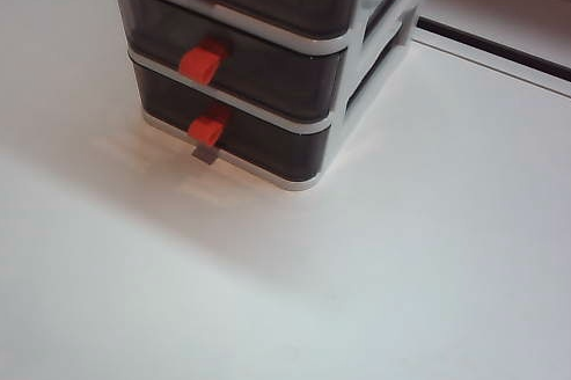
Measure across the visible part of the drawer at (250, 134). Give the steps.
Physical span ≈ 12.3 cm
Endpoints: (141, 98), (322, 159)
Apparent span = √((322 - 141)² + (159 - 98)²) = 191 px
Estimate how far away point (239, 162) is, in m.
0.328
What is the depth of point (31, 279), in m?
0.293
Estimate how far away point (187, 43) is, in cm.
28.2
